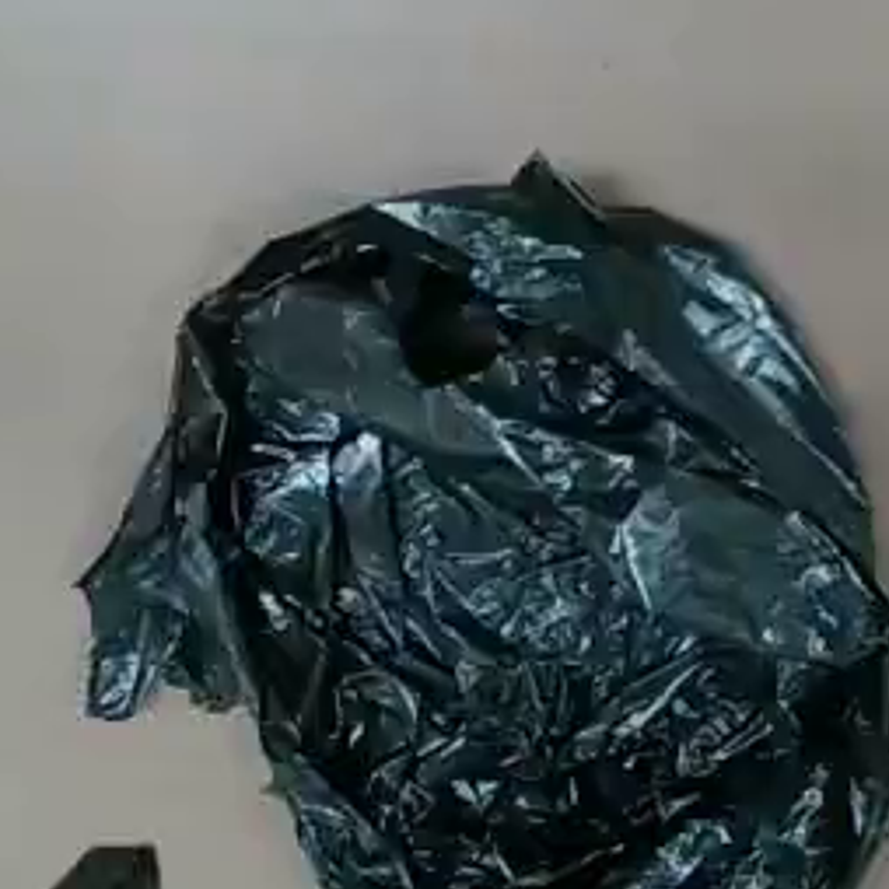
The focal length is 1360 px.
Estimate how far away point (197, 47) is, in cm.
54.6
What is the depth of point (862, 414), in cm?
59.2
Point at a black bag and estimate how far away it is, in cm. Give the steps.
Location: (540, 659)
Edge pixels: (200, 306), (871, 862)
Span in the image = sqrt((871 - 200)**2 + (862 - 306)**2) = 871 px
True span ~ 37.1 cm
Distance = focal length * true span / span in the image = 1360 * 37.1 / 871 = 57.9 cm
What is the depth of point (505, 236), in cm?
50.5
